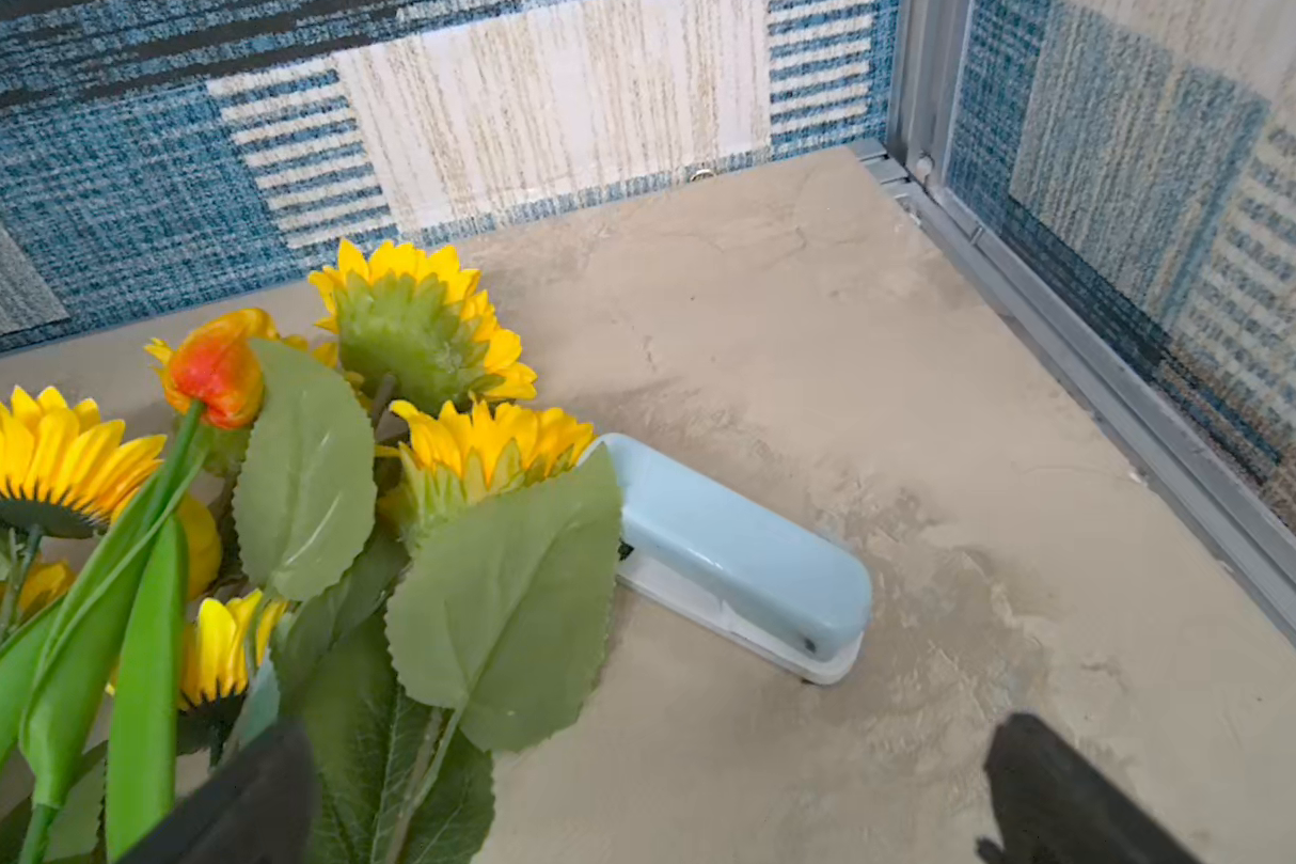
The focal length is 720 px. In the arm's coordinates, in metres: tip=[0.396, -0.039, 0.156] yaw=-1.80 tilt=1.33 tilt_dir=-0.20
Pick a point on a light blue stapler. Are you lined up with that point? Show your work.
Light blue stapler: pixel (732, 555)
Where the gripper would land if lowered vertically: below the picture
Offset right in the picture ≈ 0.012 m
Offset up in the picture ≈ 0.097 m
Picture right, in the arm's axes = (cos(yaw), sin(yaw)) = (cos(-1.80), sin(-1.80)) = (-0.227, -0.974)
Picture up, in the arm's axes = (-sin(yaw), cos(yaw)) = (0.974, -0.227)
Move = offset right × picture right + offset up × picture up = 0.012 × (-0.227, -0.974) + 0.097 × (0.974, -0.227) = (0.092, -0.034) m
New position = tip + move = (0.396, -0.039) + (0.092, -0.034) = (0.488, -0.073) m
Distance to move = √(0.092² + (-0.034)²) = 0.098 m
Lined up (within 0.02 m)? 0.098 ≥ 0.02, so no
